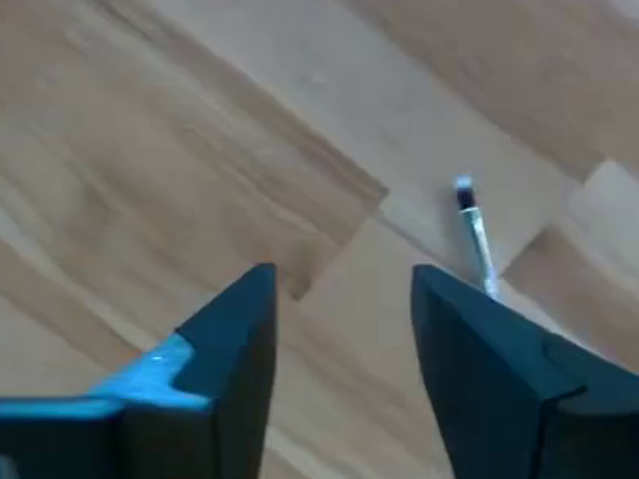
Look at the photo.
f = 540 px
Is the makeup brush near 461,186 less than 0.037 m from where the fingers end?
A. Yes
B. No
B.
